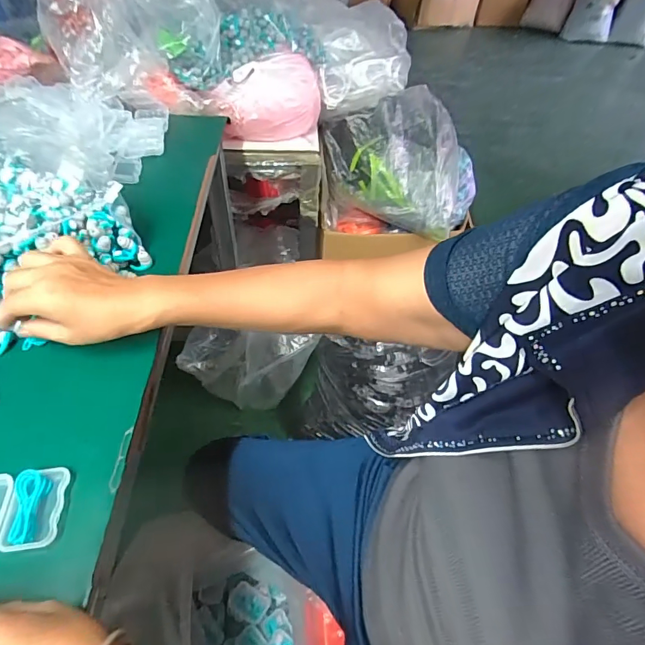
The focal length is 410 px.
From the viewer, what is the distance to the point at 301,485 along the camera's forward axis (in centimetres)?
51.7

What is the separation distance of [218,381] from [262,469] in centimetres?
70.1

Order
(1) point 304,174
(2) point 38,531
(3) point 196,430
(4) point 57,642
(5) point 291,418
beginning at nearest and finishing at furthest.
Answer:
(4) point 57,642 → (2) point 38,531 → (1) point 304,174 → (3) point 196,430 → (5) point 291,418

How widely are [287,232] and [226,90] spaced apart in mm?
416

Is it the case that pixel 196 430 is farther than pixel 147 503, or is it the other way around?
pixel 196 430

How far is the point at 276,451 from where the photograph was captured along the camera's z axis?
554 mm

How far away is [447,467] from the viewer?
31.1cm

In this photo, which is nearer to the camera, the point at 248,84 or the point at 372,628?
the point at 372,628

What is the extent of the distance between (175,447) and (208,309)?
0.755 m

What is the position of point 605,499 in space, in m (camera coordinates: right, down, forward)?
(0.134, 0.084, 0.196)

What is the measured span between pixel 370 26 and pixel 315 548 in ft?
3.508

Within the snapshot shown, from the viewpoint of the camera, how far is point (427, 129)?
37.69 inches

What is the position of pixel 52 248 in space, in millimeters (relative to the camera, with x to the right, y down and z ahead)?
(-252, -69, 387)

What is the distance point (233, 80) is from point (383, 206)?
1.344 ft

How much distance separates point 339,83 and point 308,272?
2.304 feet

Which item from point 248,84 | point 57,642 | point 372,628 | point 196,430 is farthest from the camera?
point 196,430

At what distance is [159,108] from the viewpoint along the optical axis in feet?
2.425

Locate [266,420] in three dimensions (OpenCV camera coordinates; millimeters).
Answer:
(-158, 276, 1170)

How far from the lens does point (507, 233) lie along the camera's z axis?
0.888ft

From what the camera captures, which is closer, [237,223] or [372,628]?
[372,628]

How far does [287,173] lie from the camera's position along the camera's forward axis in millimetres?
864

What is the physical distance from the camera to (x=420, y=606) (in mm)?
304

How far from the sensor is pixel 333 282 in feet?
1.288
